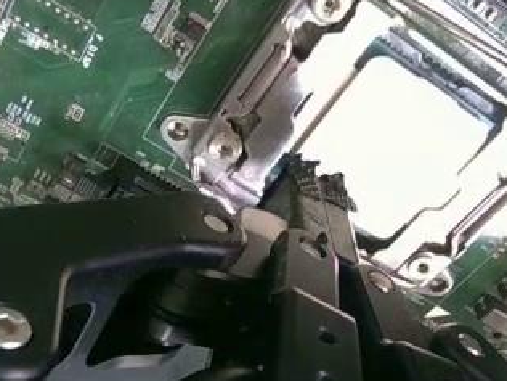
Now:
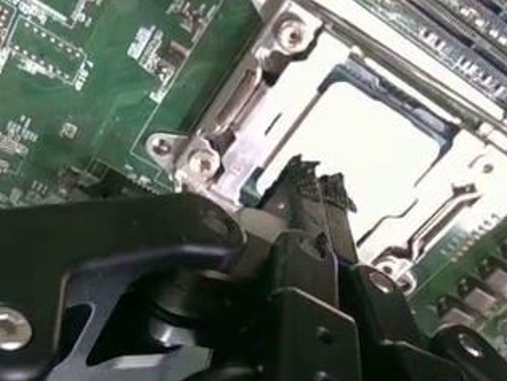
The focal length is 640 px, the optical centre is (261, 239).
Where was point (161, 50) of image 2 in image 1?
[179, 22]
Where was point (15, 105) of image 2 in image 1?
[15, 84]
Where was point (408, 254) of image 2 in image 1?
[446, 250]
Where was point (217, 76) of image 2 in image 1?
[241, 51]
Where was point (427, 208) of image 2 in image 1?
[470, 199]
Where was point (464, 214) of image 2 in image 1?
out of view
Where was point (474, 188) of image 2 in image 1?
out of view
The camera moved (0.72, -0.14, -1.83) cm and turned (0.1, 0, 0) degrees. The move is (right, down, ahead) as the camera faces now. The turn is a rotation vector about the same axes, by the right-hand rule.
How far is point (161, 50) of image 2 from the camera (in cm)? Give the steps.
Match in image 1: (179, 22)
Lens distortion: small
Corrected for the turn = (179, 22) rotated by (-0.1, 0, 0) degrees = (179, 23)
Disparity in y = 23 - 50 = -27 px
Pixels from centre = 23 - 239 = -216 px
Depth = (focal length * move down - pixels from centre * move ahead) / disparity = (640 * (-0.14) - (-216) * (-1.83)) / (-27) = (-89.6 - 395.28) / (-27) = -484.88 / (-27) = 18.0 cm
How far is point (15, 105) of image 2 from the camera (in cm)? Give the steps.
Match in image 1: (15, 84)
Lens distortion: small
Corrected for the turn = (15, 84) rotated by (-0.1, 0, 0) degrees = (15, 85)
Disparity in y = 85 - 105 = -20 px
Pixels from centre = 85 - 239 = -154 px
Depth = (focal length * move down - pixels from centre * move ahead) / disparity = (640 * (-0.14) - (-154) * (-1.83)) / (-20) = (-89.6 - 281.82) / (-20) = -371.42 / (-20) = 18.6 cm
